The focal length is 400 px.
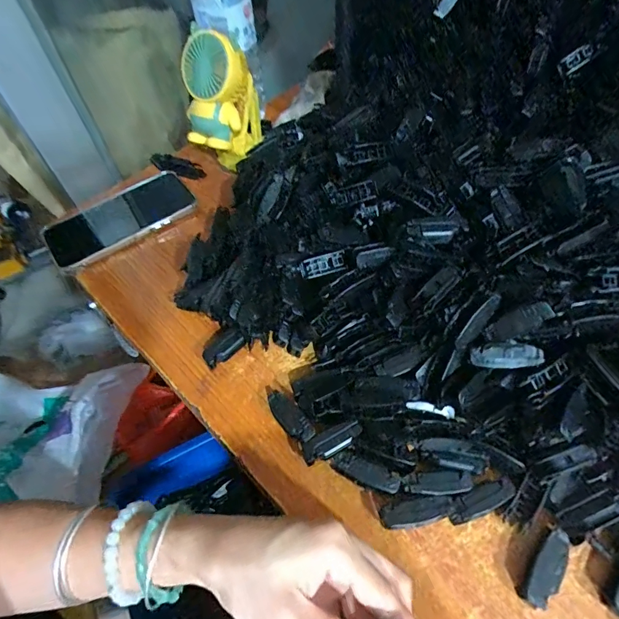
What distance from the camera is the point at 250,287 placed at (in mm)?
363

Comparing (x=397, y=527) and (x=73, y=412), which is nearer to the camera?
(x=397, y=527)

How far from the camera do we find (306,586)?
21.0cm

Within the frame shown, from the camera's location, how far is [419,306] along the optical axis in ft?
1.007

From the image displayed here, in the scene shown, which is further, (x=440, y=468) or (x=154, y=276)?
(x=154, y=276)

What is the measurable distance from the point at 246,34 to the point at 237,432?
0.478 metres

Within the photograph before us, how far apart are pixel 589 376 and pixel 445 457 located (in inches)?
4.46

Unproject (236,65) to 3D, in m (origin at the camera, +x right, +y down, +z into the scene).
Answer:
(-0.076, -0.255, 0.423)

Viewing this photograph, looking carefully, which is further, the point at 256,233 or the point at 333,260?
the point at 256,233

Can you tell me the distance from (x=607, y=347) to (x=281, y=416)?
23.6 centimetres

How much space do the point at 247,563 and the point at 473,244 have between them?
27.3 centimetres

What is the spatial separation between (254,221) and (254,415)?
18.3 cm

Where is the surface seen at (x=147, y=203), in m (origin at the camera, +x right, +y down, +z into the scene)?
(-0.214, -0.140, 0.535)

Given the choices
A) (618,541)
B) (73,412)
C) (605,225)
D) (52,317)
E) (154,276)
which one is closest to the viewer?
(618,541)

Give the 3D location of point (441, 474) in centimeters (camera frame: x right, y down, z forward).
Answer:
(9.4, 11.8, 28.9)

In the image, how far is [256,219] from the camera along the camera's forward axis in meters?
0.392

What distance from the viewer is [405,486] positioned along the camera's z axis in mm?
286

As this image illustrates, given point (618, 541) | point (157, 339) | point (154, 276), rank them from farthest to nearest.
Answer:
point (154, 276), point (157, 339), point (618, 541)

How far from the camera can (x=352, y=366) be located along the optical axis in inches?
13.02

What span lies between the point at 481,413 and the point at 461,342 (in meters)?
0.053

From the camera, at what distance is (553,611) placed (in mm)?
255

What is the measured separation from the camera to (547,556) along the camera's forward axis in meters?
0.258

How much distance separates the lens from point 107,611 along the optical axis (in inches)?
28.20
